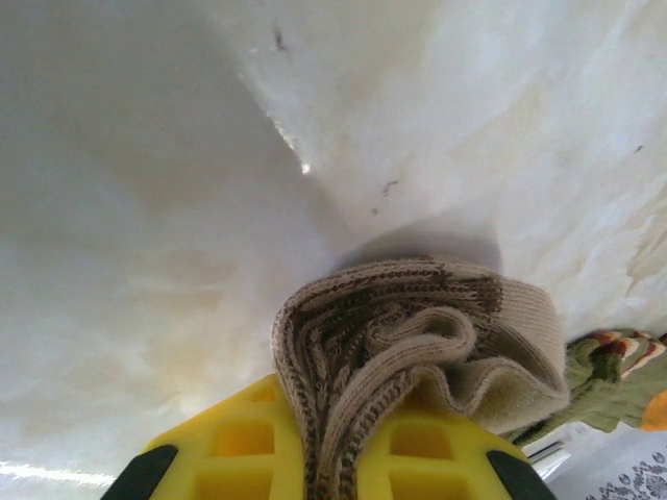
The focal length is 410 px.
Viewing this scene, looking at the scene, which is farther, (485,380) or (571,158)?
(571,158)

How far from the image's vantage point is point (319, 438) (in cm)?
6.7

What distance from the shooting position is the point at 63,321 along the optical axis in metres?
0.071

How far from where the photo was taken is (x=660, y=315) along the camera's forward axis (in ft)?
0.773

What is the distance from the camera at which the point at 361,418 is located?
0.225ft

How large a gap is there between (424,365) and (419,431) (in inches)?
0.44

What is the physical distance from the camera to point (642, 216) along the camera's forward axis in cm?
14.0

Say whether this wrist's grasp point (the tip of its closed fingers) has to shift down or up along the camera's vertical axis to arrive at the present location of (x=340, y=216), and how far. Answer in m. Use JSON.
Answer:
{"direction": "up", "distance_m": 0.042}

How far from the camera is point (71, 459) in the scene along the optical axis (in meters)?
0.097

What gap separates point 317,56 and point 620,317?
0.220 m

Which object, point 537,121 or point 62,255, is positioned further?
point 537,121

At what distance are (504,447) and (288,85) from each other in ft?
0.214

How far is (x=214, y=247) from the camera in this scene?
0.074 m

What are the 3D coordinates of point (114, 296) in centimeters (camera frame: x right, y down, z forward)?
(-3.7, 0.8, 7.2)

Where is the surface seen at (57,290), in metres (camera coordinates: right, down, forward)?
(-0.044, 0.006, 0.066)

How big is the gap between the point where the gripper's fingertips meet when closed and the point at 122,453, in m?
0.057

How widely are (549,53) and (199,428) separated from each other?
93mm

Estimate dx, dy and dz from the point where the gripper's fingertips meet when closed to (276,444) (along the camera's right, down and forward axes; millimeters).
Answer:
(-9, -4, -29)

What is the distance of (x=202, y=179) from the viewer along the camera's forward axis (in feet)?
0.211

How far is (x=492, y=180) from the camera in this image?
94 millimetres

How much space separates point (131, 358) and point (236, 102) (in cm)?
5.7

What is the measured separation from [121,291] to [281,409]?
36mm

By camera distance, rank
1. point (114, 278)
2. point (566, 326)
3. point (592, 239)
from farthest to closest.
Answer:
point (566, 326), point (592, 239), point (114, 278)

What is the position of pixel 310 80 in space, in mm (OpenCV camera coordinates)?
(-2, -26, 61)

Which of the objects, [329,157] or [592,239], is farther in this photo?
[592,239]

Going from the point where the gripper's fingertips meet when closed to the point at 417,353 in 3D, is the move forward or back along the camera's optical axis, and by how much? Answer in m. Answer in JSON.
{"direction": "back", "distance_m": 0.020}

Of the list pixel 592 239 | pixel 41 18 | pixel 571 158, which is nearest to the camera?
pixel 41 18
